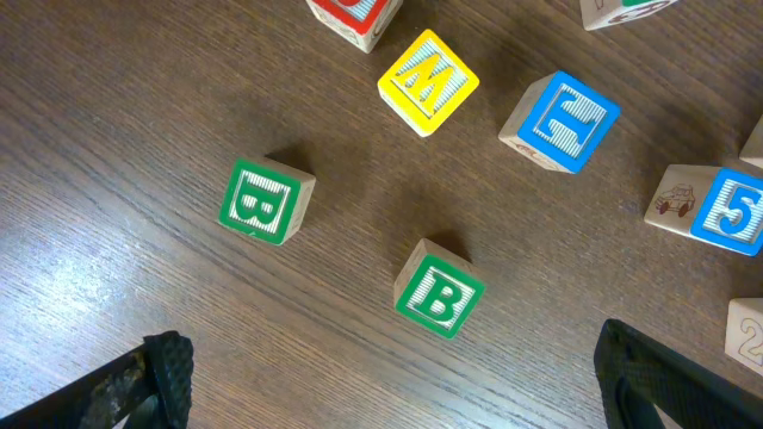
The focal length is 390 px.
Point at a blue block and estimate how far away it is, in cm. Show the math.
Position in the image: (570, 119)
Edge pixels: (547, 156), (591, 88)
Size in pixels = sqrt((591 - 547)^2 + (156 - 88)^2) = 81 px
Actual size ≈ 3.1 cm
Depth = focal length * actual size / size in pixels = 390 * 3.1 / 81 = 14.9 cm
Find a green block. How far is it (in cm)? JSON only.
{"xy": [441, 293], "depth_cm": 16.7}
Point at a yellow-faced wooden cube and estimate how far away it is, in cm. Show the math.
Position in the image: (427, 82)
Edge pixels: (397, 112), (455, 55)
Size in pixels = sqrt((455 - 397)^2 + (112 - 55)^2) = 81 px
Actual size ≈ 3.1 cm
Depth = focal length * actual size / size in pixels = 390 * 3.1 / 81 = 14.9 cm
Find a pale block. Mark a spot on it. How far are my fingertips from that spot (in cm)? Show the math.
Where the fingertips would meet: at (378, 352), depth ≈ 9.5 cm
Pale block: at (745, 309), depth ≈ 18.5 cm
Ahead = object depth - fingertip depth = 18.5 - 9.5 = 9.0 cm
Right of the fingertips ≈ 17.6 cm
Down from the fingertips ≈ 1.2 cm
Total distance = sqrt(ahead^2 + right^2 + down^2) = sqrt(9.0^2 + 17.6^2 + 1.2^2) = 19.8 cm
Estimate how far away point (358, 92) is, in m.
0.185
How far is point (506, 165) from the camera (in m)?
0.187
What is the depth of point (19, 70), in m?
0.191
